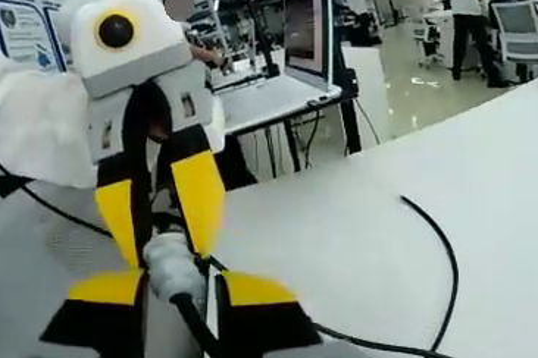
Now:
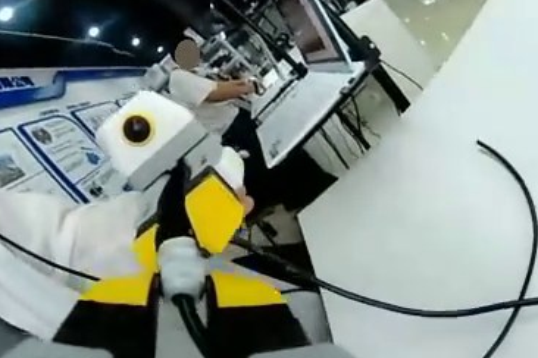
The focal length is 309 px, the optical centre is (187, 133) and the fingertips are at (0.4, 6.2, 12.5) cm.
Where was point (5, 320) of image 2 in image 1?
out of view
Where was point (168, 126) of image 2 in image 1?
[153, 39]
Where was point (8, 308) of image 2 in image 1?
out of view
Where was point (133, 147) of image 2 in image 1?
[103, 50]
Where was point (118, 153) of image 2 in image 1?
[83, 50]
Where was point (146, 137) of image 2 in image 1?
[123, 43]
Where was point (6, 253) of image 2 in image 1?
out of view
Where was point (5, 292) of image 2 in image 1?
out of view
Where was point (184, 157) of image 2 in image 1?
[156, 78]
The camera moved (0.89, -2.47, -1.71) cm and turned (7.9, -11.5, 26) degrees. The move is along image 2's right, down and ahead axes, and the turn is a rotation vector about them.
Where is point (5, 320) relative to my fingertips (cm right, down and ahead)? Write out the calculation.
Same point in image 1: out of view, so can't triangulate
Depth by eye ≈ 21.0 cm
Right of the camera ≈ -16.8 cm
Down from the camera ≈ 17.3 cm
Offset = (right, down, depth) - fingertips = (-16.8, 17.3, 21.0) - (0.4, 6.2, 12.5) = (-17.2, 11.1, 8.5) cm
Between the fingers? no
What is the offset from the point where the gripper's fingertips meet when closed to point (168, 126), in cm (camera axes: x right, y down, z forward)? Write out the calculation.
Same point in image 1: (153, 39)
Lens distortion: too large to triangulate
Depth by eye ≈ 23.9 cm
Right of the camera = (x - centre x) · depth / focal length = (168 - 187) · 23.9 / 309 = -1.5 cm
Down from the camera = (y - centre y) · depth / focal length = (126 - 133) · 23.9 / 309 = -0.5 cm
Offset = (right, down, depth) - fingertips = (-1.5, -0.5, 23.9) - (0.4, 6.2, 12.5) = (-1.9, -6.7, 11.4) cm
Between the fingers? no
